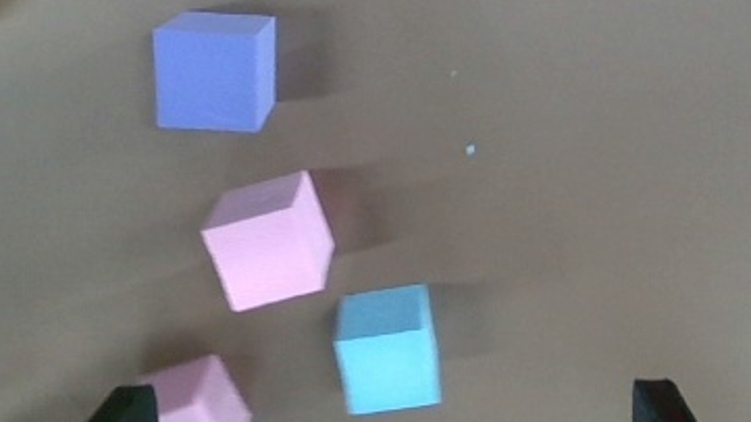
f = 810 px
**Question:** Scrolling through this picture from its upper end, which of the pink block near (202, 412) or the light blue block near (387, 331) do you come across first?
(A) the pink block
(B) the light blue block
**Answer:** (B) the light blue block

**Question:** Going sideways from the right border of the picture to the light blue block near (387, 331), would the path cross the pink block near (202, 412)'s horizontal position?
(A) yes
(B) no
**Answer:** (B) no

**Question:** To centre the pink block near (202, 412) in view, should the wrist camera pan right or left?
(A) right
(B) left
**Answer:** (B) left

